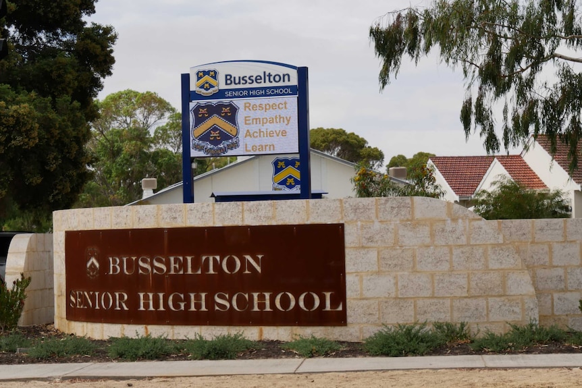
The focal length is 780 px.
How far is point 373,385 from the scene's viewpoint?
799cm

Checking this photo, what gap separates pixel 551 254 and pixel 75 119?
17.4 metres

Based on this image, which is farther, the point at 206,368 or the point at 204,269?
the point at 204,269

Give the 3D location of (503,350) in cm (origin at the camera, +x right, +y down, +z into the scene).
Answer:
(264, 194, 973)

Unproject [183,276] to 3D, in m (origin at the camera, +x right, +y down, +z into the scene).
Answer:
(-1.57, 1.21, 11.41)

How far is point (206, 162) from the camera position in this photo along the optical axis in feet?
199

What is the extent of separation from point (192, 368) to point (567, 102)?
12352mm

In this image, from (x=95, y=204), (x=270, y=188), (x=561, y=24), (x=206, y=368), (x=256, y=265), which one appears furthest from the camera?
(x=95, y=204)

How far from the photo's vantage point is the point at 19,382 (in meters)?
9.02

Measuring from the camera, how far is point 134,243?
11688mm

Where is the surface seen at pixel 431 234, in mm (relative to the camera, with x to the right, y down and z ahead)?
(1928, 555, 10727)

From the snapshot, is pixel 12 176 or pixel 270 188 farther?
pixel 270 188

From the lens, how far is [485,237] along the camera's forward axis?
35.0ft

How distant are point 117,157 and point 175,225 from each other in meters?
44.3

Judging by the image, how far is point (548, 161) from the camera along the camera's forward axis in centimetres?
3472

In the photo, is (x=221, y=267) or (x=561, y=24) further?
(x=561, y=24)

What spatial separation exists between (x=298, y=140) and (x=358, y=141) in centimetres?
5812

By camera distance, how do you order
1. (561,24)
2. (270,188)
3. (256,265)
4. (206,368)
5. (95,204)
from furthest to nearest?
(95,204), (270,188), (561,24), (256,265), (206,368)

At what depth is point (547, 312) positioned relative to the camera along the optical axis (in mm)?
11055

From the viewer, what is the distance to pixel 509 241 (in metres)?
10.7

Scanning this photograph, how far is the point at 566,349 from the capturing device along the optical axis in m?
9.73

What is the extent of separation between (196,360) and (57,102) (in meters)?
16.3

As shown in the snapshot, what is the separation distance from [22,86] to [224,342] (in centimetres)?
1726
